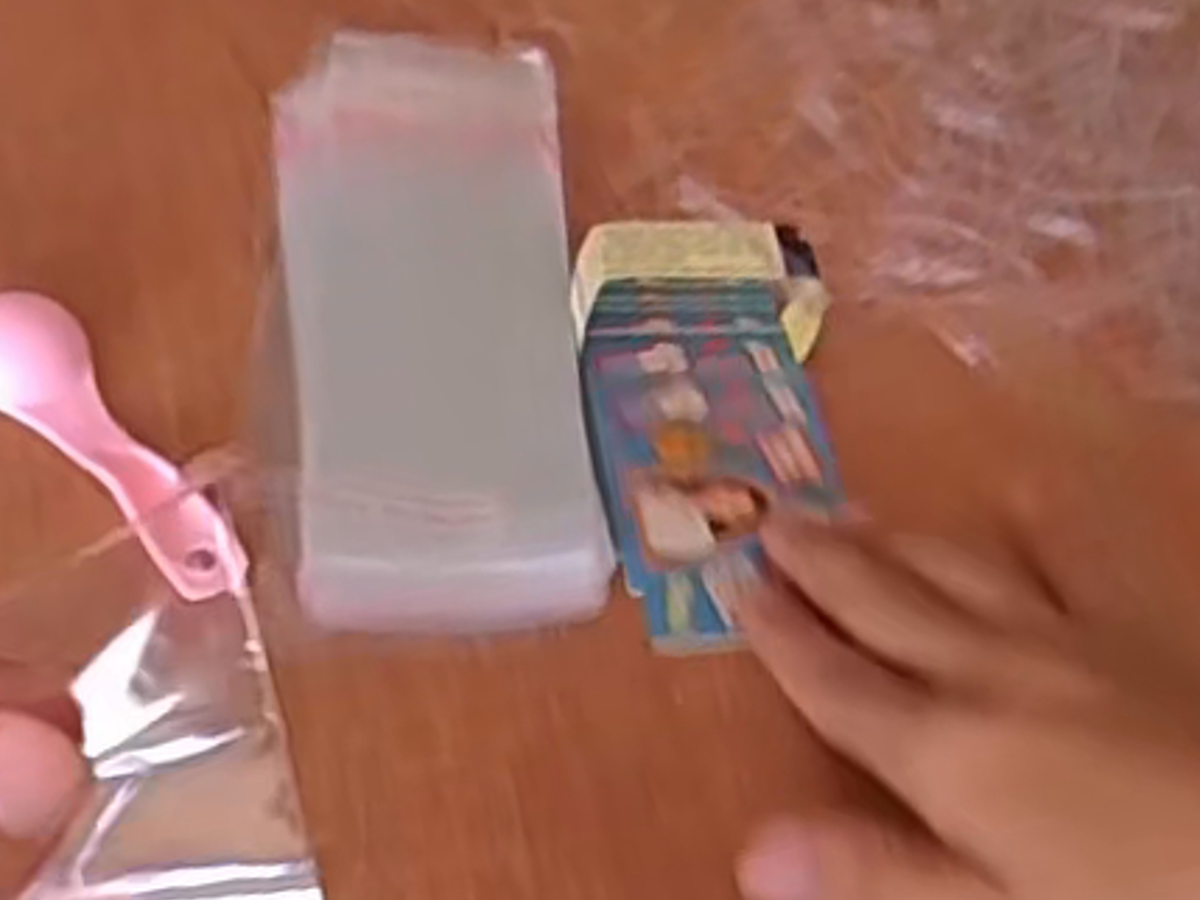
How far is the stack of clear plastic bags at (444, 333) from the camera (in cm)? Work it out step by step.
Edges: (418, 36), (455, 634)
True size ≈ 16.5 cm
Apparent size = √((455 − 418)² + (634 − 36)²) = 599 px
Focal length ≈ 1610 px
Distance from the camera = focal length × true size / apparent size = 1610 × 16.5 / 599 = 44.3 cm
